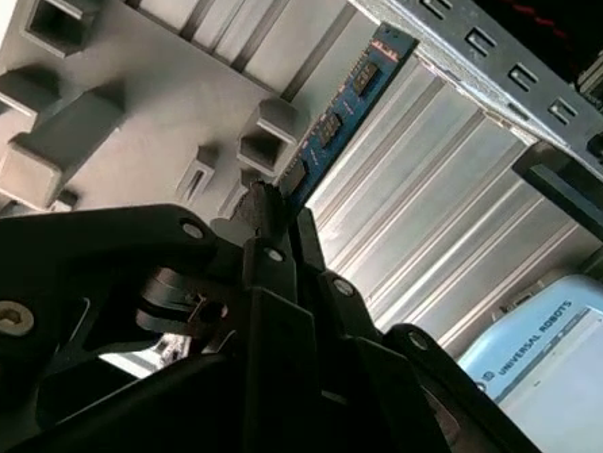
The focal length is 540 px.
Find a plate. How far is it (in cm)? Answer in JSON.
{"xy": [145, 89], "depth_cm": 36.7}
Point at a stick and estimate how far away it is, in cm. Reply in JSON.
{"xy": [349, 110], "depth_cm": 14.8}
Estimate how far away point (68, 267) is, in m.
0.09
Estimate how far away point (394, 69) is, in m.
0.14
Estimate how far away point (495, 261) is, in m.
0.43
